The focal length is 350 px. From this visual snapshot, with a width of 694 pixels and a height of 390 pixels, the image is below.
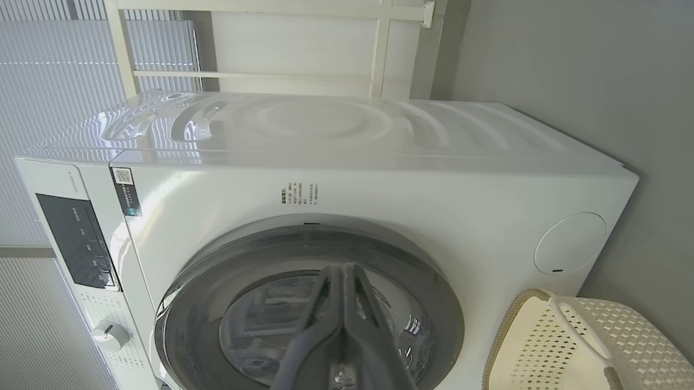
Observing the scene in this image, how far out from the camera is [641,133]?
45.7cm

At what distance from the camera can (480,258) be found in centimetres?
46.7

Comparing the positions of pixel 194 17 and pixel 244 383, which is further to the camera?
pixel 194 17

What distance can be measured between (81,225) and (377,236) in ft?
1.20

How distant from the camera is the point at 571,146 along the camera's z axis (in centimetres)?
49.8

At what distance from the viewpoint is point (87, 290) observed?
0.46 meters

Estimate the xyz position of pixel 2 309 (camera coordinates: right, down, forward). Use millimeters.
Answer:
(-1581, 520, 1445)

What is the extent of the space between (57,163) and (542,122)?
749 millimetres

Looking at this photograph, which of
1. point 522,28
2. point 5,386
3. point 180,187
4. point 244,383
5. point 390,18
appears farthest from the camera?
point 5,386

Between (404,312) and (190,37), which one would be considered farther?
(190,37)

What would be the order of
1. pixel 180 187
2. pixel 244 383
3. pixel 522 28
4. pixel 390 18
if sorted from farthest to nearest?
pixel 390 18 → pixel 522 28 → pixel 244 383 → pixel 180 187

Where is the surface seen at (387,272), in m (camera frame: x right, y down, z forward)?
(0.051, 0.095, 0.417)

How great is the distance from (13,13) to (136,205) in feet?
3.57

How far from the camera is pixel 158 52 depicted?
1038mm

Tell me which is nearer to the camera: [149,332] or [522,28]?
[149,332]

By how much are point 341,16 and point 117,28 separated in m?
0.62

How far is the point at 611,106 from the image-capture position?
511mm

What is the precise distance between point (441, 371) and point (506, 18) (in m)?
0.75

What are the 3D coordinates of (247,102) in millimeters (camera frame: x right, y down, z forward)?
(-175, -164, 627)

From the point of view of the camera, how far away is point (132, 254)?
0.43m

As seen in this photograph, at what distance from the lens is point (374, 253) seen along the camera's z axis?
0.40 meters

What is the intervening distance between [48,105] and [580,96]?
4.764ft

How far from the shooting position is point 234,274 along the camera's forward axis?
0.41m
